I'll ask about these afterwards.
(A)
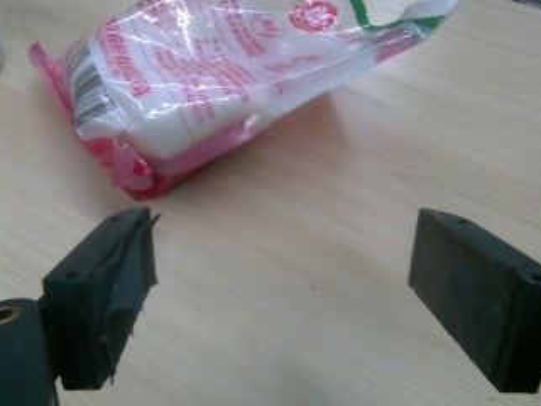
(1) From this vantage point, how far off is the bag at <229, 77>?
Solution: About 162 millimetres from the camera.
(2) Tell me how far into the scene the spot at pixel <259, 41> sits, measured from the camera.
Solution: I'd say 189 millimetres.
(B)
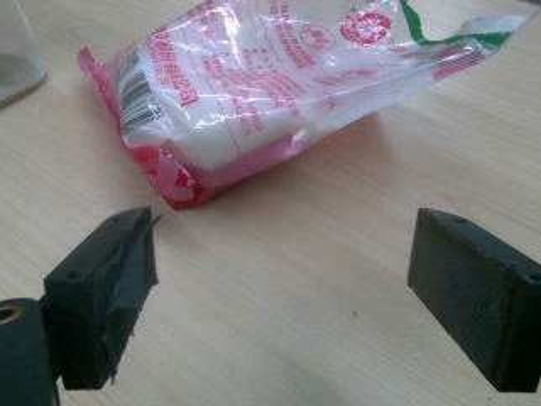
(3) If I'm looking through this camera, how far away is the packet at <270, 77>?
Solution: Estimated at 170 millimetres.
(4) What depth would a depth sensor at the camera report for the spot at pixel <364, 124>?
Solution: Looks like 240 millimetres.
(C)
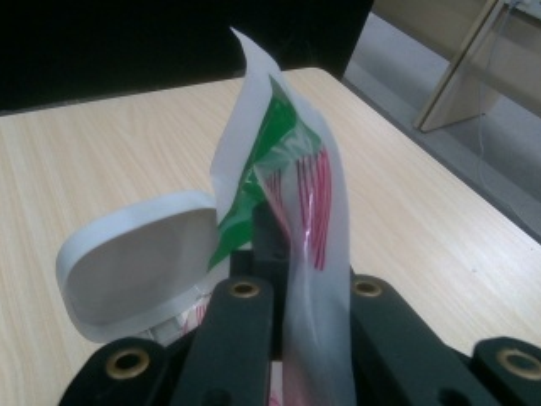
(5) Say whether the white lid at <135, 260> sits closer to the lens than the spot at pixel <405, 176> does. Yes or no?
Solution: yes
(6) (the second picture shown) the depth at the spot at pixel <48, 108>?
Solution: Estimated at 215 millimetres.
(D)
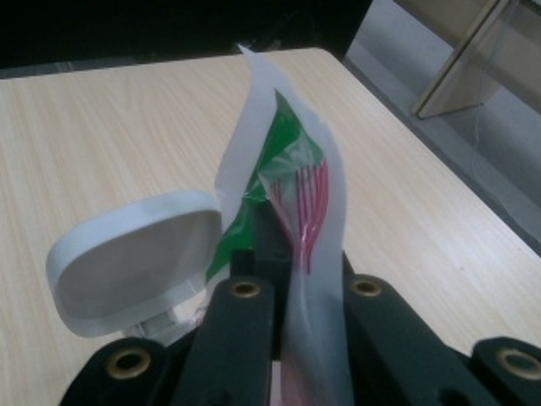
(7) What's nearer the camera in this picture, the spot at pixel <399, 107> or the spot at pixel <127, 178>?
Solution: The spot at pixel <127, 178>, it seems.
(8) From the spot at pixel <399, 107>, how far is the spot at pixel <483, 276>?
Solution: Looks like 1497 millimetres.
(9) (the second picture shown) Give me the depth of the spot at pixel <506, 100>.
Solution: That's 277 millimetres.
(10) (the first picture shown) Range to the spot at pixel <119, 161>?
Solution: It's about 153 millimetres away.
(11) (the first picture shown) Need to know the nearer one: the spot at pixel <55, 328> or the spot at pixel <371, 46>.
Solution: I'd say the spot at pixel <55, 328>.
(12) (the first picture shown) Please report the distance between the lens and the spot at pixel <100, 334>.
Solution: It's 66 millimetres away.
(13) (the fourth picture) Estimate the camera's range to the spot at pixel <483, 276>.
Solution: Maybe 398 millimetres.
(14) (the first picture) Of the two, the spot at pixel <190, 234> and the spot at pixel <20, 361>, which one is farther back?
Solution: That's the spot at pixel <190, 234>.
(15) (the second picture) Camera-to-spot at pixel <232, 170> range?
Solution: I'd say 160 millimetres.
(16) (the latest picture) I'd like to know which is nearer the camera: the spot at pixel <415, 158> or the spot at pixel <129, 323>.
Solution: The closer one is the spot at pixel <129, 323>.
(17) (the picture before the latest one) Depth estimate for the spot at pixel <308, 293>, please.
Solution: That's 73 millimetres.
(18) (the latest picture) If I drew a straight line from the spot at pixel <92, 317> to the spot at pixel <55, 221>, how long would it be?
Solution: Close to 186 millimetres.
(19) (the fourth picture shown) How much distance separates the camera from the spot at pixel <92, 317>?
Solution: About 155 millimetres from the camera.
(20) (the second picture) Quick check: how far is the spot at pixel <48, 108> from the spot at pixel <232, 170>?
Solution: Just about 138 millimetres.
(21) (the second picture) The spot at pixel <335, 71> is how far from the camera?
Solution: The depth is 179 millimetres.
